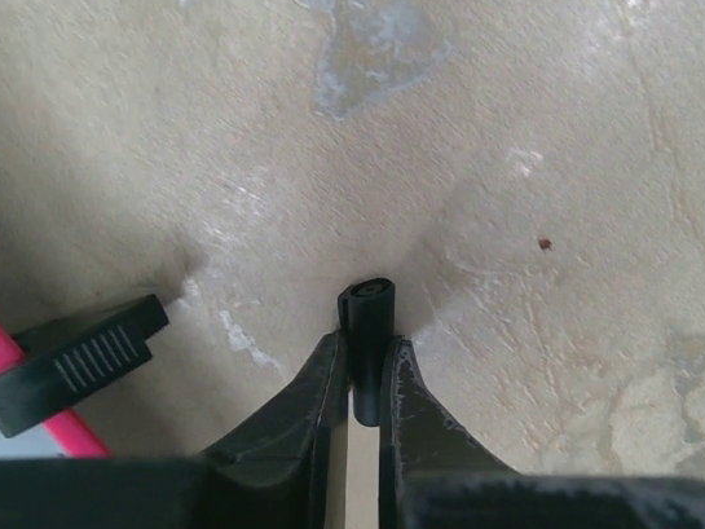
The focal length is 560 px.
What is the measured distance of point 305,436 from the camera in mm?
83

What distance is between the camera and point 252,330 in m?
0.152

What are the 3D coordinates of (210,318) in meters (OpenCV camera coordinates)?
(-0.037, 0.014, 0.151)

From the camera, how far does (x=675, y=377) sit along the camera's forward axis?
0.155 metres

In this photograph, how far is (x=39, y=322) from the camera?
0.153 meters

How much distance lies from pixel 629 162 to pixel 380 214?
6.1 centimetres

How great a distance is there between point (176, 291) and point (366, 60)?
7.6 cm

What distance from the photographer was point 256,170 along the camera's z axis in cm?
13.3

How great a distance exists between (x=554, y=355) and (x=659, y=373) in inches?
1.29

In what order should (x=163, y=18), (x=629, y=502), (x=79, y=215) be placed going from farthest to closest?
(x=79, y=215) > (x=163, y=18) > (x=629, y=502)

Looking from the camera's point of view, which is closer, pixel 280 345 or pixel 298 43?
pixel 298 43

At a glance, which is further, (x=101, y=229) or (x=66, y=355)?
(x=101, y=229)

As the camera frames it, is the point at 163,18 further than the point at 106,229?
No

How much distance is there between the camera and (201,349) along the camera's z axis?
15.6 cm

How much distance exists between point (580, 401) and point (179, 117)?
0.134 m

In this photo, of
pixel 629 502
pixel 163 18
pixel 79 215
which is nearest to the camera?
pixel 629 502

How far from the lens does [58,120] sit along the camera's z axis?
129 mm

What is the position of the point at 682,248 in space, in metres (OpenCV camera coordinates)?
(0.086, -0.004, 0.137)

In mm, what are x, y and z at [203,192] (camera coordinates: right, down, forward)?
(-35, -17, 136)

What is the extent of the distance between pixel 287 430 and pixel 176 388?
0.087m

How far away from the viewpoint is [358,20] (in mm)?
117

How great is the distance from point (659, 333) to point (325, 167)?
0.103 metres

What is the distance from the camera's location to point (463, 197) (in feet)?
0.439
